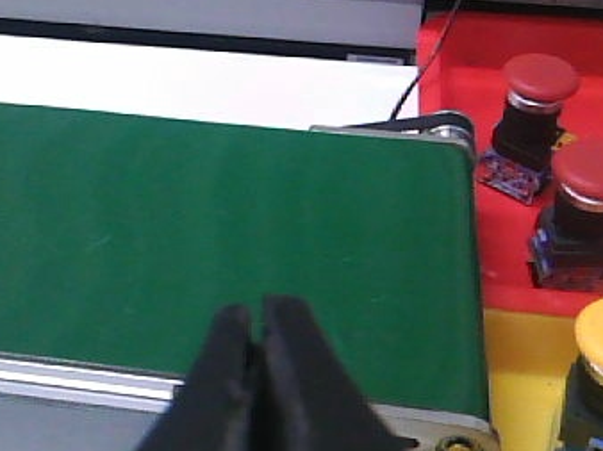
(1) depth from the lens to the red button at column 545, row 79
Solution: 44.4 cm.
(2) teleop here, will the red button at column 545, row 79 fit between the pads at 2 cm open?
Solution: No.
